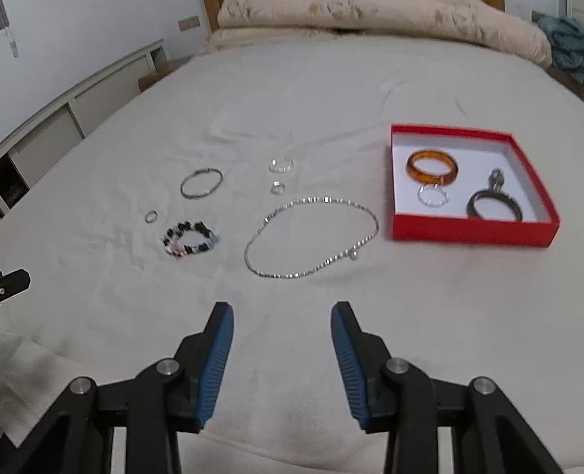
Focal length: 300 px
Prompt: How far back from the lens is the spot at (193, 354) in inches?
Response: 3.3 inches

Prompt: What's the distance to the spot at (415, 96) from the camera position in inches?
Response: 22.4 inches

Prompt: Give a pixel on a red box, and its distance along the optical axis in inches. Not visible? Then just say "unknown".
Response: (473, 234), 11.0 inches

